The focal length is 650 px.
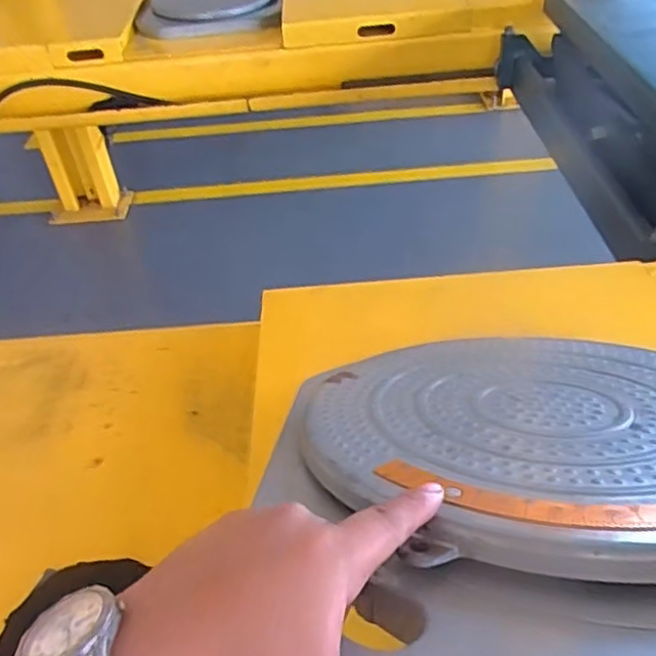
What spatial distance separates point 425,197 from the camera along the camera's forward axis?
284.6 centimetres

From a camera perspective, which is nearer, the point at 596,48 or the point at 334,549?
the point at 334,549

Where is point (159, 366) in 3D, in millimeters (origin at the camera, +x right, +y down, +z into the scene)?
(-196, 45, 752)

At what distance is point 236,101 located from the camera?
152.1 cm

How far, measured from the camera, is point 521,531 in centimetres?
30.3

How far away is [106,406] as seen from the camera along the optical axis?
709 mm

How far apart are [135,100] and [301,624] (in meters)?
1.515

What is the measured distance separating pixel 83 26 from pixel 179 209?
50.33 inches

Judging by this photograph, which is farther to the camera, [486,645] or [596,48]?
[596,48]

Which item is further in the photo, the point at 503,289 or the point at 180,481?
the point at 503,289

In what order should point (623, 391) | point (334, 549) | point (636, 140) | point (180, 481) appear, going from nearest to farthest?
point (334, 549), point (623, 391), point (180, 481), point (636, 140)

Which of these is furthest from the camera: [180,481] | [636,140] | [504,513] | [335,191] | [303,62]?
[335,191]

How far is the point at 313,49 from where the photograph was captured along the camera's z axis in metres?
1.461

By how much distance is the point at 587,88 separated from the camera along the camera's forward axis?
115.5 cm

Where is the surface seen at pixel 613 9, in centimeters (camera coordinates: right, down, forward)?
(52.1, -58.1, 117.3)

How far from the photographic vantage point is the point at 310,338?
685 mm

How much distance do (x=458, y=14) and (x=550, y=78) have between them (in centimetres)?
25.2

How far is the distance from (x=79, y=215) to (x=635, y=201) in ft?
7.575

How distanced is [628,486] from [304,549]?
0.181 metres

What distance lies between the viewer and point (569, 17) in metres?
1.226

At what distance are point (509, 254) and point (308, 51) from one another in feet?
5.257

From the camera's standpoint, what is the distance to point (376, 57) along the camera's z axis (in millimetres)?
1482

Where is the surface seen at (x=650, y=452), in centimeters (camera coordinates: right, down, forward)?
(18.3, 7.1, 36.9)
